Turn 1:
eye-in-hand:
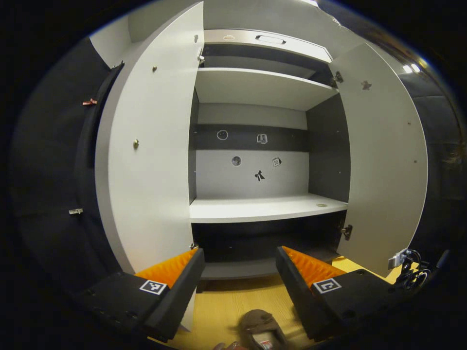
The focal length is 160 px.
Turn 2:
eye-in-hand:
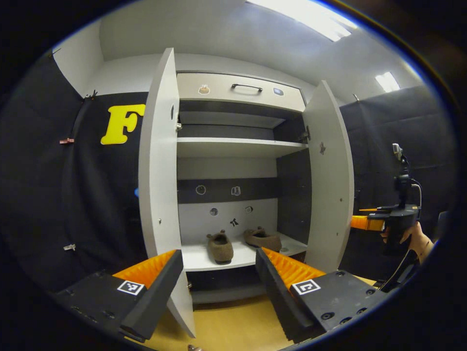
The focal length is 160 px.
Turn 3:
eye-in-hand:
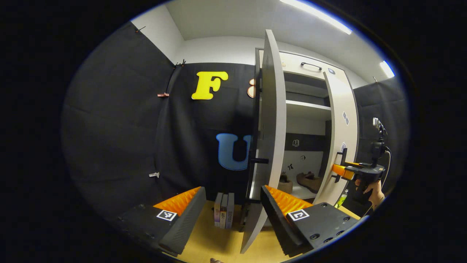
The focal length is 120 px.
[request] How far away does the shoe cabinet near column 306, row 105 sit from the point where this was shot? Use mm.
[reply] 432 mm
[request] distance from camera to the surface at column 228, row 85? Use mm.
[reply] 1007 mm
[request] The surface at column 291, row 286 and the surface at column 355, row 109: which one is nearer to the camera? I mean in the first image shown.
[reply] The surface at column 291, row 286
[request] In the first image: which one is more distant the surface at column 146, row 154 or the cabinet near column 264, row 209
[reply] The cabinet near column 264, row 209
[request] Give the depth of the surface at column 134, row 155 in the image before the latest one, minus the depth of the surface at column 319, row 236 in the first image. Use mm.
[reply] 320 mm
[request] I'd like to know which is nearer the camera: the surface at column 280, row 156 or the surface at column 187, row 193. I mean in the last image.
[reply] The surface at column 187, row 193
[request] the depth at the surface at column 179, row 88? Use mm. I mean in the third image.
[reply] 960 mm
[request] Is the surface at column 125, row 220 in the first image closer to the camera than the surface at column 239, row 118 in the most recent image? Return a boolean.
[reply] True
